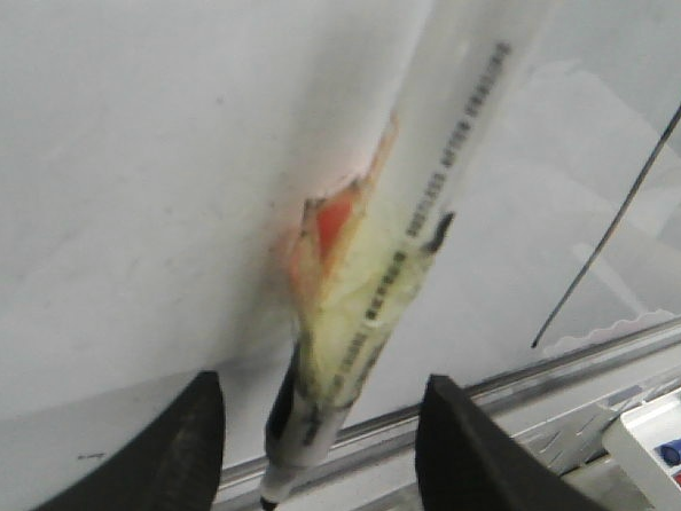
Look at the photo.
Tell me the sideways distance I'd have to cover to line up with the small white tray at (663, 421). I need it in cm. 27.2 cm to the right
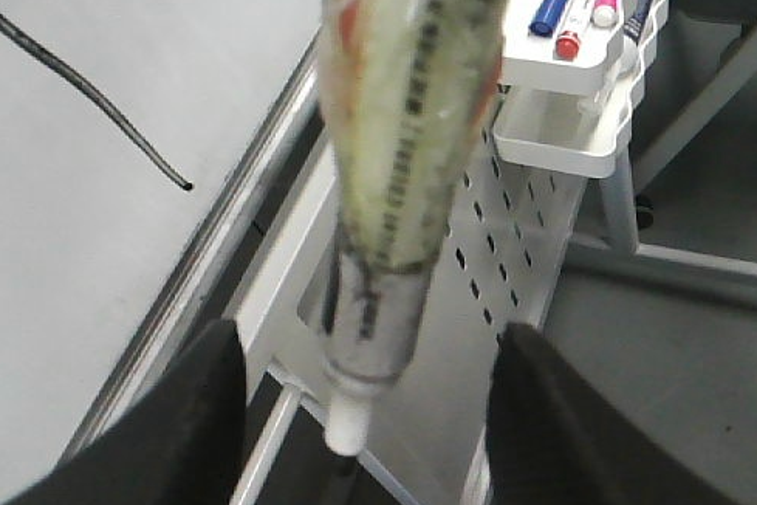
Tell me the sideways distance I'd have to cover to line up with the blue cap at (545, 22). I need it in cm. 11.9 cm to the right
